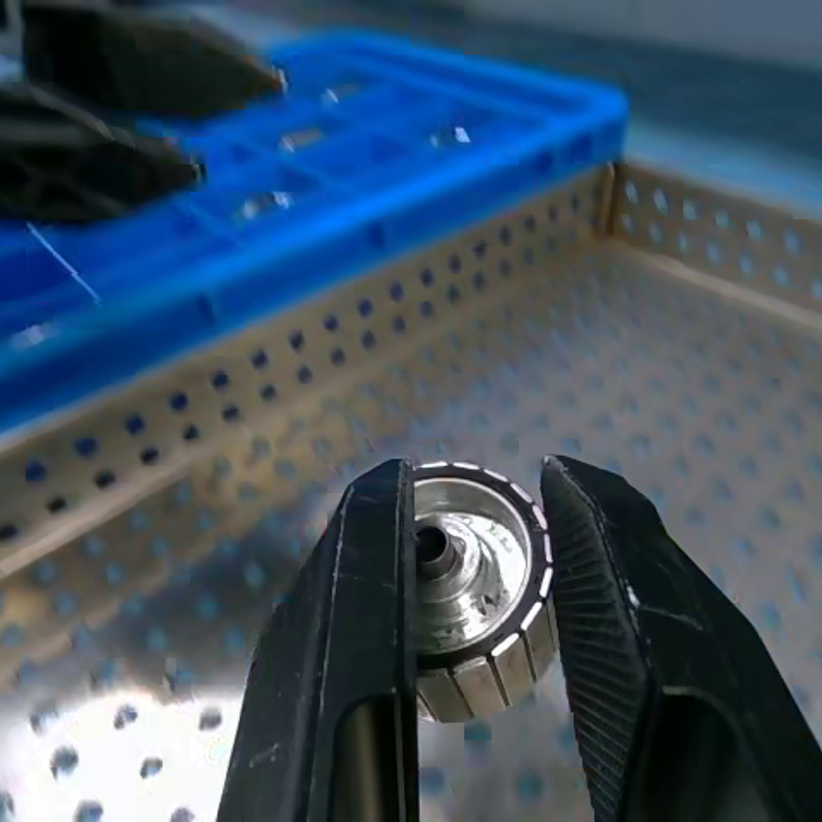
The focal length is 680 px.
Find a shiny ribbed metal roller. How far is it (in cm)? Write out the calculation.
Position in the image: (487, 637)
Edges: (485, 470), (485, 714)
Apparent size = 714 - 470 = 244 px
True size ≈ 3.4 cm
Distance from the camera = focal length * true size / apparent size = 680 * 3.4 / 244 = 9.5 cm
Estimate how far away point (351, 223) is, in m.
0.234
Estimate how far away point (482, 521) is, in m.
0.100
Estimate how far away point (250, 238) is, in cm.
21.7
